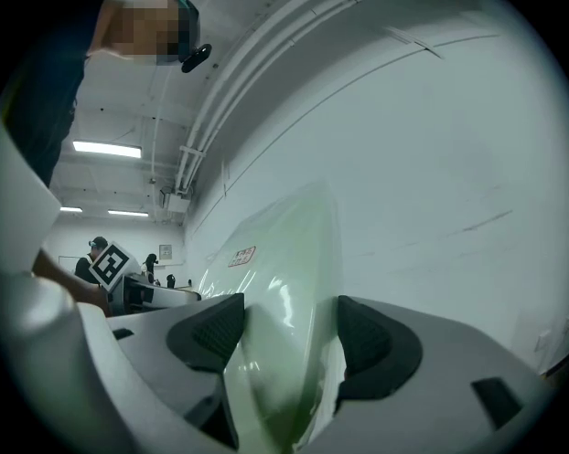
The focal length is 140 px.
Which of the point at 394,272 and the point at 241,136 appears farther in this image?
the point at 241,136

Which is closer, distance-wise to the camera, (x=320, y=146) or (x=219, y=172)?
(x=320, y=146)

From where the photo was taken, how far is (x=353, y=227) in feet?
2.163

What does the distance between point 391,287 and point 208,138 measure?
2.317m

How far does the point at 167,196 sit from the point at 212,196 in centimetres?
168.3

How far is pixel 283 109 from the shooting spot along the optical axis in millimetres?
1103

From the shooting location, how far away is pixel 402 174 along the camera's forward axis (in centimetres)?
49.5

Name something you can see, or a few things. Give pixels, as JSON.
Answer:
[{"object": "folder", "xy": [278, 266]}]

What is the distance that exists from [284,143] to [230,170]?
42.54 inches

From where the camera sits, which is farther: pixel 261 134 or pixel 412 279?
pixel 261 134

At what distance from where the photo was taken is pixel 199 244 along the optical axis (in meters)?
2.816

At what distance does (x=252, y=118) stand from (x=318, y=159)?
1.360 m

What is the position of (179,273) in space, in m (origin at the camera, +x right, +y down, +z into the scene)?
(-3.975, 1.768, 4.400)

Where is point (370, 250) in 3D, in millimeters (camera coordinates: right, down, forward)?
(410, 115, 593)

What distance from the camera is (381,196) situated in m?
0.567

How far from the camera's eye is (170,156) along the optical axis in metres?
2.434

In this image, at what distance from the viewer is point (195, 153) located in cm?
167.0

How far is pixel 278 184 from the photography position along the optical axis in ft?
3.519
